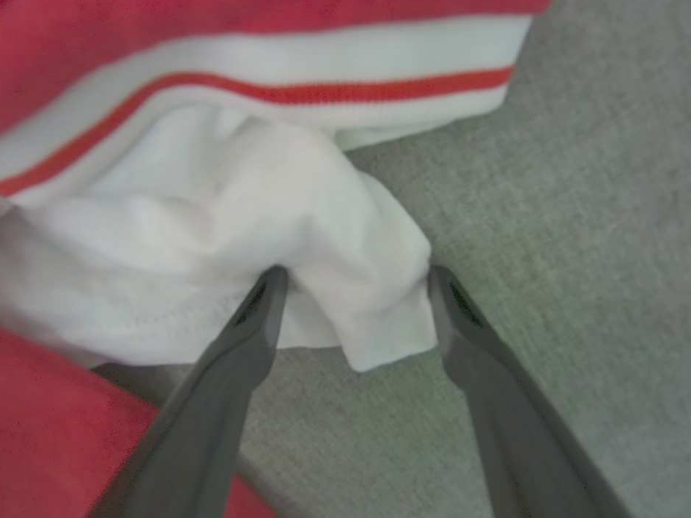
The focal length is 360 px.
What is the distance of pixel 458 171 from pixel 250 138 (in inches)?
1.89

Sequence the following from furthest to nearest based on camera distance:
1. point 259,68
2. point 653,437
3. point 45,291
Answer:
1. point 653,437
2. point 45,291
3. point 259,68

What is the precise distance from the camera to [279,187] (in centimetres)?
7.9

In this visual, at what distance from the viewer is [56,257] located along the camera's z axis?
9.2 cm

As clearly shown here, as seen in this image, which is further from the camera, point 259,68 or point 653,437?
point 653,437

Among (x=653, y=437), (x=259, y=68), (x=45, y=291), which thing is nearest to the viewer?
(x=259, y=68)

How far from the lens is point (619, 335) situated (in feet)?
0.321

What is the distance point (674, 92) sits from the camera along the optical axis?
0.250 ft

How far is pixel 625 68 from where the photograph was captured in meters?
0.075

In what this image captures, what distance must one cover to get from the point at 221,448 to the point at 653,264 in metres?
0.112

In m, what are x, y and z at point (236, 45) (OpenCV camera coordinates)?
(-0.022, -0.043, 0.071)

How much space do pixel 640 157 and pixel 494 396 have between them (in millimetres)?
66

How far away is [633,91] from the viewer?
0.076 metres

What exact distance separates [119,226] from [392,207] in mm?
65

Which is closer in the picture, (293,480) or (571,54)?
(571,54)

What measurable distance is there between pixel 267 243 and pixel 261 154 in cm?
2.0

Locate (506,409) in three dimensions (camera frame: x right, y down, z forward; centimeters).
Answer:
(3.0, 2.8, 6.5)

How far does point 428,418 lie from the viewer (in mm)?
111

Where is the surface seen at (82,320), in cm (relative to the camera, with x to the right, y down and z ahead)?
(-7.0, 1.6, 9.5)

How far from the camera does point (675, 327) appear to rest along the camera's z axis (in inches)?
3.83

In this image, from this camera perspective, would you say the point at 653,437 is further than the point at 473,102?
Yes

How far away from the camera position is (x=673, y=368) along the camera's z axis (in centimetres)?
10.2

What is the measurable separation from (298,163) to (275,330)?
0.042 m
